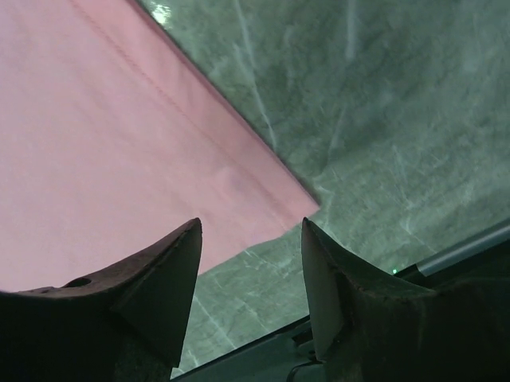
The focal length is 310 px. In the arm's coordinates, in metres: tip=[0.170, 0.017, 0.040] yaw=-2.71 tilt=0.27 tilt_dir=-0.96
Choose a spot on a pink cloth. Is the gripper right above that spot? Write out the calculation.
Pink cloth: at (123, 147)
Where the gripper would land: (255, 188)
Offset right in the picture: about -0.070 m
Offset up in the picture: about 0.025 m
Picture right, in the arm's axes = (cos(yaw), sin(yaw)) = (cos(-2.71), sin(-2.71)) = (-0.908, -0.418)
Picture up, in the arm's axes = (-sin(yaw), cos(yaw)) = (0.418, -0.908)
Move = offset right * picture right + offset up * picture up = -0.070 * (-0.908, -0.418) + 0.025 * (0.418, -0.908) = (0.074, 0.007) m
Goal = tip + move = (0.170, 0.017) + (0.074, 0.007) = (0.244, 0.024) m
Length of the move = sqrt(0.074^2 + 0.007^2) = 0.074 m
Lined up (within 0.02 m)? 0.074 >= 0.02, so no
